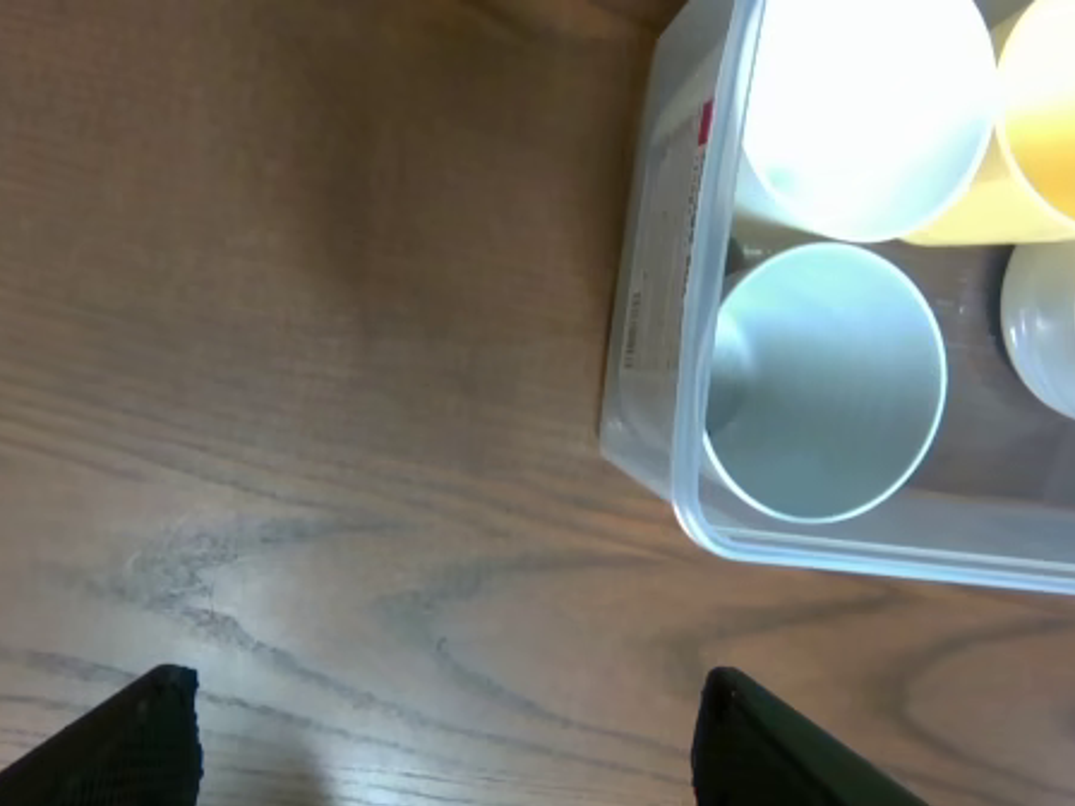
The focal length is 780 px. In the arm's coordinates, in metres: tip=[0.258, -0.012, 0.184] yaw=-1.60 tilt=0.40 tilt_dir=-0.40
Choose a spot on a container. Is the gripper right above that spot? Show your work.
Container: at (1040, 507)
Where the gripper would land: (352, 477)
Offset right in the picture ≈ 0.290 m
Offset up in the picture ≈ -0.016 m
Picture right, in the arm's axes = (cos(yaw), sin(yaw)) = (cos(-1.60), sin(-1.60)) = (-0.029, -1.000)
Picture up, in the arm's axes = (-sin(yaw), cos(yaw)) = (1.000, -0.029)
Move = offset right * picture right + offset up * picture up = 0.290 * (-0.029, -1.000) + (-0.016) * (1.000, -0.029) = (-0.024, -0.290) m
Goal = tip + move = (0.258, -0.012) + (-0.024, -0.290) = (0.234, -0.302) m
Length of the move = sqrt((-0.024)^2 + (-0.290)^2) = 0.291 m
Lined up (within 0.02 m)? 0.291 >= 0.02, so no
